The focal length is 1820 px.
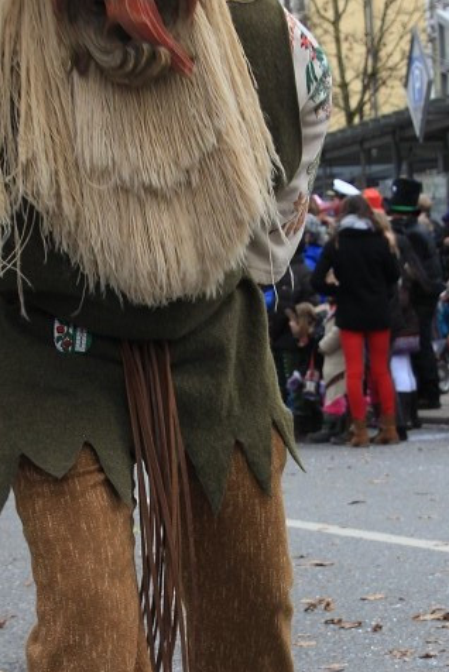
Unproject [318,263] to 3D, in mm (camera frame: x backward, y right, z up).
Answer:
(-13358, 683, 529)

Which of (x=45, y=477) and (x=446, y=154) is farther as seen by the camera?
(x=446, y=154)

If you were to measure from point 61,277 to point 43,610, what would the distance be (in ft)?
2.00

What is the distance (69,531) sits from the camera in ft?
10.8

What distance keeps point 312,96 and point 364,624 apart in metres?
3.22

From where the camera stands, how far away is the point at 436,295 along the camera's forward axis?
14.3 m

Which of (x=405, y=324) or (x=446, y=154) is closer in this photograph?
(x=405, y=324)

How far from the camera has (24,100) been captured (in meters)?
3.28

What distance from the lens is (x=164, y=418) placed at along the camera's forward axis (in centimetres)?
342

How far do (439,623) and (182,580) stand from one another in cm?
302

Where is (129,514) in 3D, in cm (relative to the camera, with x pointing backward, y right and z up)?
(-340, -18, -34)

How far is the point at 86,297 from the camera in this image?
3.34 metres

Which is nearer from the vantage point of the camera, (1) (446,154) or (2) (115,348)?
(2) (115,348)

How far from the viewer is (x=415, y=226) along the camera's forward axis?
14.4 m

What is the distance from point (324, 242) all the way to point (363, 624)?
855cm

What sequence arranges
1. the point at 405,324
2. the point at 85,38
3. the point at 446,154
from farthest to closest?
the point at 446,154 > the point at 405,324 > the point at 85,38

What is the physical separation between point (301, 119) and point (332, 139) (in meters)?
20.3

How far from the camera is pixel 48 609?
3.27m

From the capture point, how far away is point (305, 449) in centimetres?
1332

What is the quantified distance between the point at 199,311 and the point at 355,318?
9505 mm

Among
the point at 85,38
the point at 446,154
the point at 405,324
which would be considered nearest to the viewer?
the point at 85,38

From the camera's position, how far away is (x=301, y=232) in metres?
3.85

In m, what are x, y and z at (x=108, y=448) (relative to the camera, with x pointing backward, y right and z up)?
(-3.34, -0.21, -0.21)
